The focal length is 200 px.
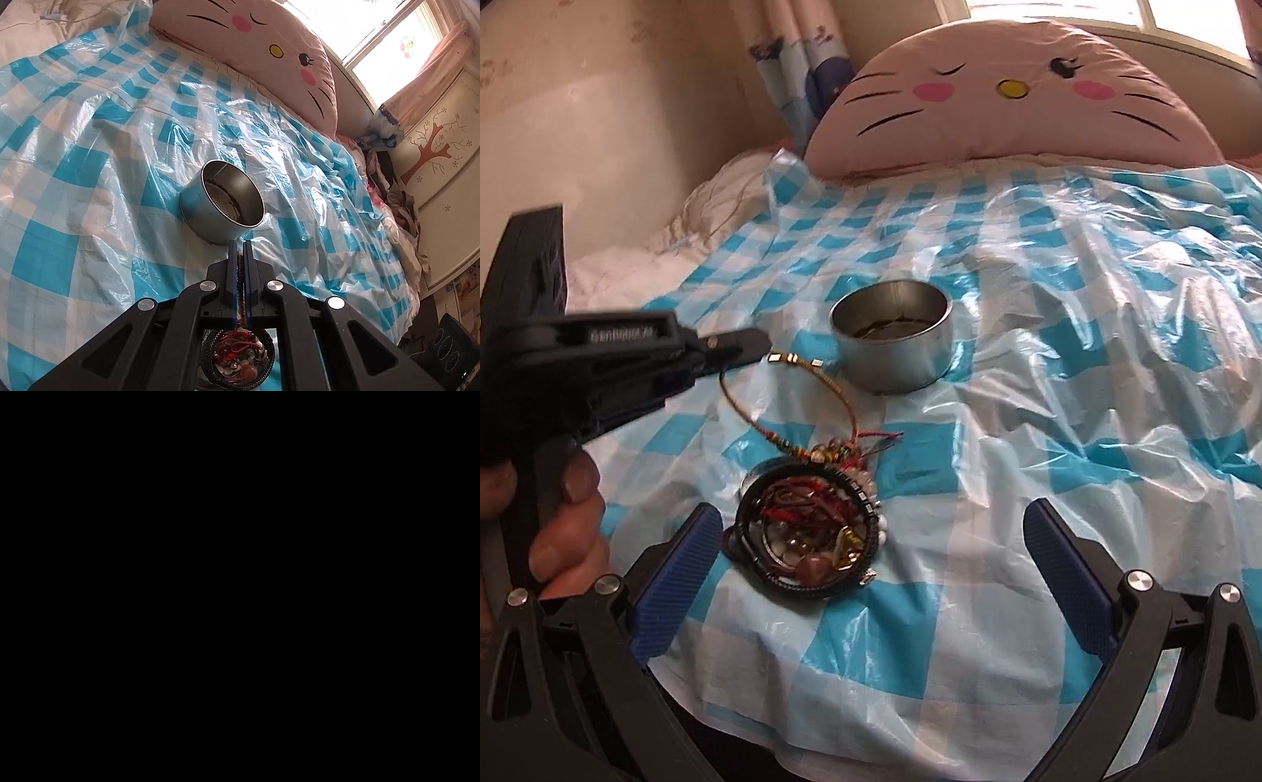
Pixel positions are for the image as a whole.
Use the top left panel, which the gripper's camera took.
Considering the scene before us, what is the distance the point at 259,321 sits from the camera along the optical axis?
6.6cm

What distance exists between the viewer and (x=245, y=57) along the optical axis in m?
0.703

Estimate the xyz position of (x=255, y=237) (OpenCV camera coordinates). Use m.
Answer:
(0.022, 0.061, 0.283)

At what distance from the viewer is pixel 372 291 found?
328mm

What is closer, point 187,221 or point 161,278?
point 161,278

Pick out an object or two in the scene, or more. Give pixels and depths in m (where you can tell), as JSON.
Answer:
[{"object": "silver round tin", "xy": [222, 205]}, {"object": "pink cat-face pillow", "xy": [254, 43], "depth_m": 0.661}, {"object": "thin gold cord bracelet", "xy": [239, 276]}]

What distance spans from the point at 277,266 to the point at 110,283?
21.7 centimetres

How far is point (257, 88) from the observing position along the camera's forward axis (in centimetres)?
75.8

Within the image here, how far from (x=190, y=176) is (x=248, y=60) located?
2.352 feet

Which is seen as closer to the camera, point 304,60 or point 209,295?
point 209,295

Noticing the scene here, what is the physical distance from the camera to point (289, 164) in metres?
0.450

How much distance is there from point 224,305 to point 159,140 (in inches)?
9.62

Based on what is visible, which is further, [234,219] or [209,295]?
[234,219]

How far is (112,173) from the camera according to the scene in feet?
0.604

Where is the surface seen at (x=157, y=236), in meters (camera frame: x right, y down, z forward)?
(-0.081, 0.040, 0.181)

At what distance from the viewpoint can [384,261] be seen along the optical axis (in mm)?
586

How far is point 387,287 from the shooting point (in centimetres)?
46.6

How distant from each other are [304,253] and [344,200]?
0.386 metres
